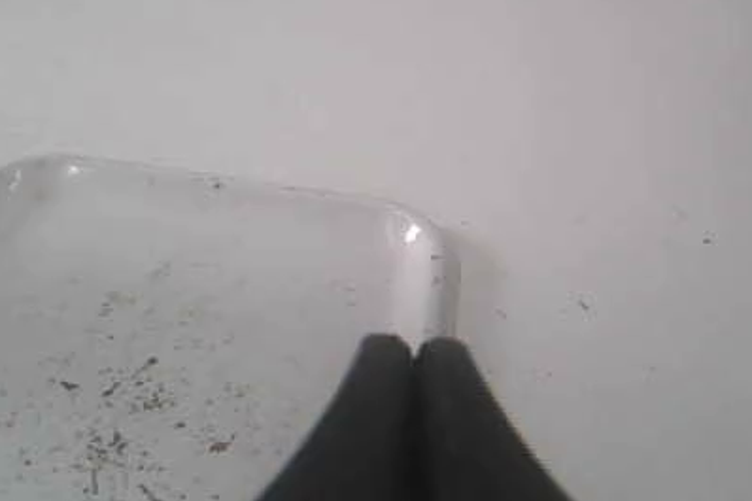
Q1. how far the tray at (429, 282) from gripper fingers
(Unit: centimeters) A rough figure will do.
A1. 25 cm

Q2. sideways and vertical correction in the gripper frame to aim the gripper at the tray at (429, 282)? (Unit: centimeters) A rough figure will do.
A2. 1 cm right, then 10 cm down

